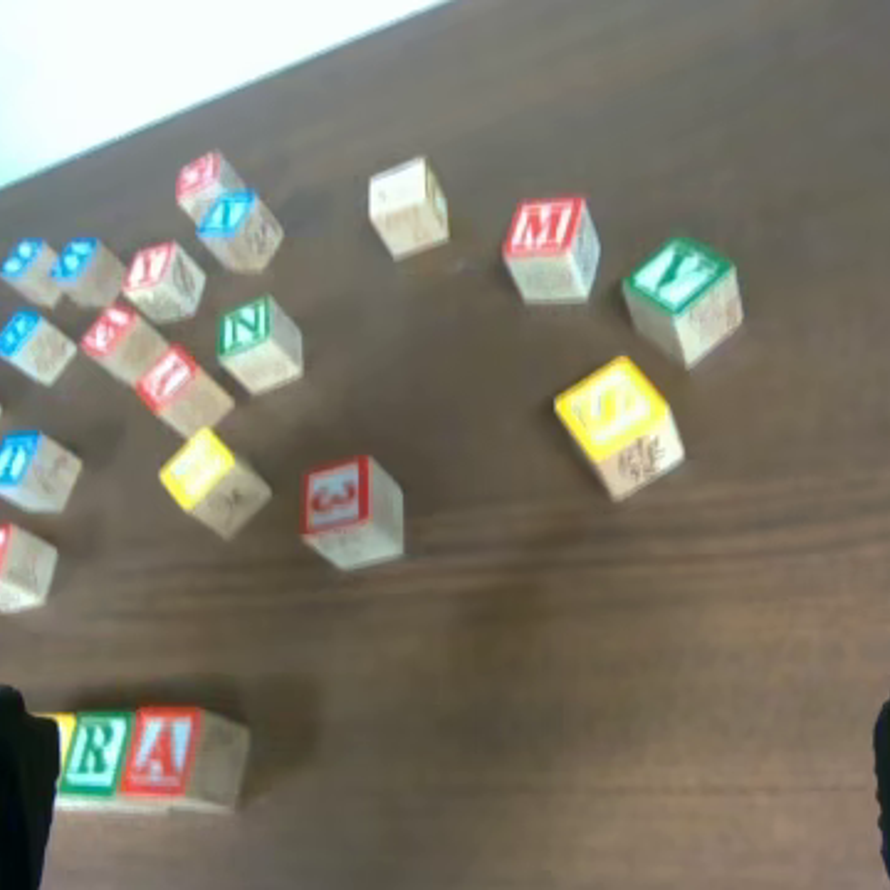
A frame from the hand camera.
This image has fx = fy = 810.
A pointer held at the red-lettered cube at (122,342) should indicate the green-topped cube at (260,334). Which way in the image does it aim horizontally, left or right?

Right.

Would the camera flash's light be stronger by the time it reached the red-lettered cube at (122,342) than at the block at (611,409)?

No.

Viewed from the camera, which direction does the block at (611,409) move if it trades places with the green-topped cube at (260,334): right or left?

Left.

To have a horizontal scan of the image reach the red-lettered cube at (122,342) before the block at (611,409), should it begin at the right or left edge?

Left.

